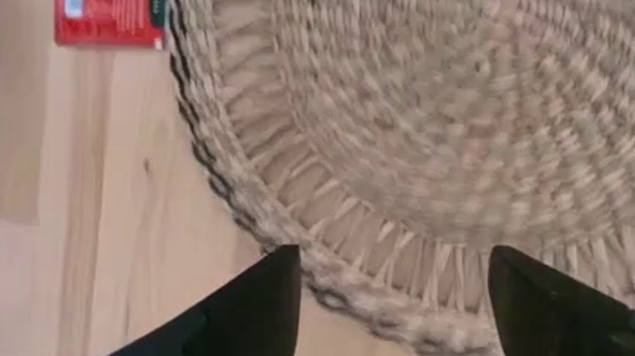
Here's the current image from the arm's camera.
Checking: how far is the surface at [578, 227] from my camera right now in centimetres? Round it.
24 cm

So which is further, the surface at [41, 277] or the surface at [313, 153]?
the surface at [41, 277]

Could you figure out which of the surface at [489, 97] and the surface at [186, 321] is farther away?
the surface at [489, 97]

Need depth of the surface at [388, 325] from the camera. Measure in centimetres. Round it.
26 cm

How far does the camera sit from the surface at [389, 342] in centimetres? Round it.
26 cm

